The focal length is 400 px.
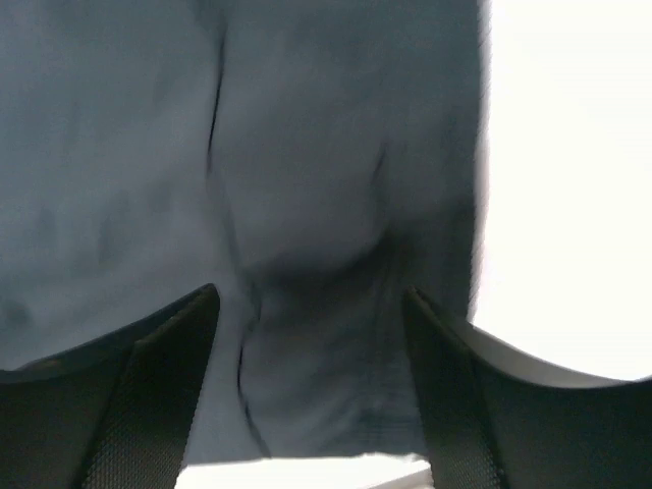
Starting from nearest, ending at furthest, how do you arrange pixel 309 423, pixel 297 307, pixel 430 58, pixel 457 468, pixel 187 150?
1. pixel 457 468
2. pixel 430 58
3. pixel 187 150
4. pixel 297 307
5. pixel 309 423

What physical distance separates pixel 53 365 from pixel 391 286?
0.483ft

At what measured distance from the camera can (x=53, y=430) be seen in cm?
6.0

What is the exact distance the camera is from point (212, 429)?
0.25 meters

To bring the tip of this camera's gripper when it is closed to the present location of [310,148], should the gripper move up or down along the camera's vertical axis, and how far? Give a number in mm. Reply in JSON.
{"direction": "up", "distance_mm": 61}

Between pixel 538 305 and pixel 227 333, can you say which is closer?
pixel 538 305

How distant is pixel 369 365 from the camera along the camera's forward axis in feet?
0.71

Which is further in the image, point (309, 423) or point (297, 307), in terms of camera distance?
point (309, 423)

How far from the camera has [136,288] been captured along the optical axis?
0.21m

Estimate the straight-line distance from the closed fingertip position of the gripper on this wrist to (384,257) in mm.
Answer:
55

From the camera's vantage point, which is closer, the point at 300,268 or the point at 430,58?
the point at 430,58

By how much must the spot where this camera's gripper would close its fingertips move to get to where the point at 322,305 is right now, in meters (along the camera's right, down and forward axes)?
(0.004, 0.011, 0.055)

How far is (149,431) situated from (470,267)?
14.9 centimetres

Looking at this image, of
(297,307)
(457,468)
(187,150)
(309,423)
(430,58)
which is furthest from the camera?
(309,423)

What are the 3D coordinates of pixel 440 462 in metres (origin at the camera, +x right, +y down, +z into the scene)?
(0.030, 0.055, 0.103)

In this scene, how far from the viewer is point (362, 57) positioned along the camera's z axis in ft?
0.51

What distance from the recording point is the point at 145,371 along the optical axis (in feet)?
0.30

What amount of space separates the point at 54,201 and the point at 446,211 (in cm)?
18.9

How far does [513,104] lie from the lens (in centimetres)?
15.7

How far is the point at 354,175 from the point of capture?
176 millimetres

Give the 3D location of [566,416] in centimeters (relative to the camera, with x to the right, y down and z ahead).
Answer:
(3.0, 2.1, 4.9)

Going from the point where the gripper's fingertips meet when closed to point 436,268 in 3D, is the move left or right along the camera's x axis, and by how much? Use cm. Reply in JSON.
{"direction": "right", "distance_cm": 5.9}

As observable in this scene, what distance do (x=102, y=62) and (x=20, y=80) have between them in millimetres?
40

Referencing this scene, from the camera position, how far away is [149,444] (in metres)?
0.09

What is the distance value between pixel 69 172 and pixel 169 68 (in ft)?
0.24

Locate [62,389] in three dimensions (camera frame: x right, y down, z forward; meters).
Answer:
(-0.042, 0.022, 0.062)
